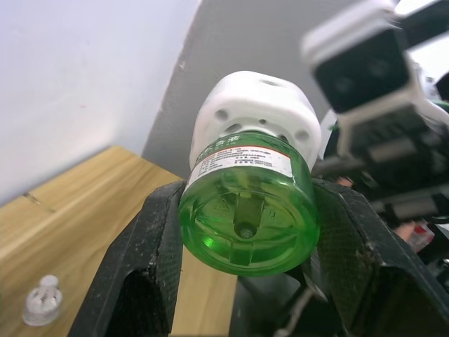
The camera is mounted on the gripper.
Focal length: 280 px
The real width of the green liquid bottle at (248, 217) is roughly 1.6 inches.
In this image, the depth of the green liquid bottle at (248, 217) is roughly 3.4 inches.
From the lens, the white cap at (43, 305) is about 8.9 inches away.
